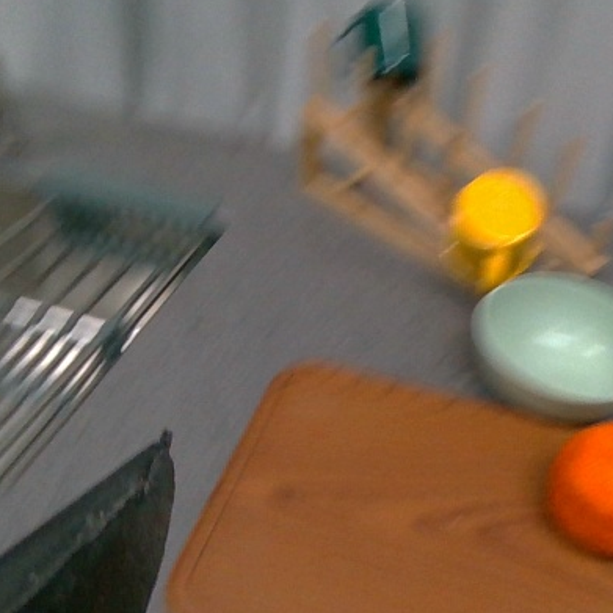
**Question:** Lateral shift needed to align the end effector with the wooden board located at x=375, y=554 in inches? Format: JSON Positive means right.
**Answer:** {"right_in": -0.3}

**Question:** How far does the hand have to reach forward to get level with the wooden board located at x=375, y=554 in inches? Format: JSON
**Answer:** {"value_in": 7.6}

